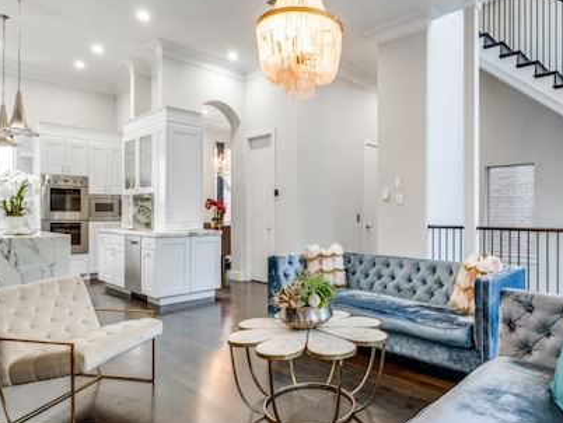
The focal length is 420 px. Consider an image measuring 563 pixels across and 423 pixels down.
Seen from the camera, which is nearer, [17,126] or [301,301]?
[301,301]

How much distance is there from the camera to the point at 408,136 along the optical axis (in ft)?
16.4

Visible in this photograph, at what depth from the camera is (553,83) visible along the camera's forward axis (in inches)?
210

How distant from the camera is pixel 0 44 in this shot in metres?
6.67

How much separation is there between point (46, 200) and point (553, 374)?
24.1ft

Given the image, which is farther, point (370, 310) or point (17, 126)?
point (17, 126)

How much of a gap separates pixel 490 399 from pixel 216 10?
504 centimetres

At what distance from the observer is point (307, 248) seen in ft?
14.5

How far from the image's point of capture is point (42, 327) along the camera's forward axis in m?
2.90

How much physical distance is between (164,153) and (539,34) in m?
5.85

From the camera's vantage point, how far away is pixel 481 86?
6604 mm

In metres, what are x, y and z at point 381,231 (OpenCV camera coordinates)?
(1.31, 0.26, 5.31)

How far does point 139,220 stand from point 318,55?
15.5 feet

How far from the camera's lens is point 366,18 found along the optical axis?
16.9ft

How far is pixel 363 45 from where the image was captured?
5.92 meters

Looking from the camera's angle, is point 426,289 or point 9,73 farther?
point 9,73

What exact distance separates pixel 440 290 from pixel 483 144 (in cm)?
401

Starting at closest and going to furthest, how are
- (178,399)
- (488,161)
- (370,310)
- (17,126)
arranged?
(178,399) < (370,310) < (17,126) < (488,161)

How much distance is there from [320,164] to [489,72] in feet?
9.42

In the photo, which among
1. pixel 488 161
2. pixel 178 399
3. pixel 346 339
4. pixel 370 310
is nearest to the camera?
pixel 346 339

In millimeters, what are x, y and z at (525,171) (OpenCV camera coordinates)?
(3871, -632, 6232)

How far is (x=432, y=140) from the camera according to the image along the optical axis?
4897 mm

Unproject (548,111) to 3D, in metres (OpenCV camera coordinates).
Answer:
(4.00, -1.50, 5.87)
